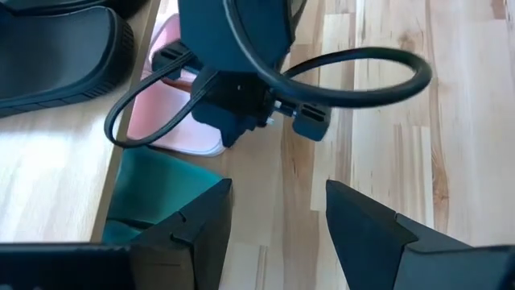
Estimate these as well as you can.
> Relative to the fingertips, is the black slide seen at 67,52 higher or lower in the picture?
higher
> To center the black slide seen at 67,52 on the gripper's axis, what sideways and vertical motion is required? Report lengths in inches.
left: 7.0 in, up: 2.2 in
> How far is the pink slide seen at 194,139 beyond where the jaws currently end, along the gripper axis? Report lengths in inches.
10.0 in
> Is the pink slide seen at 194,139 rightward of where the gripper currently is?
no
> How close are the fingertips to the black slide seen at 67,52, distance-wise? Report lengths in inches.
9.2 in
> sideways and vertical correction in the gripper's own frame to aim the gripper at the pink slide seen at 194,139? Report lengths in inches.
left: 4.1 in, down: 2.4 in
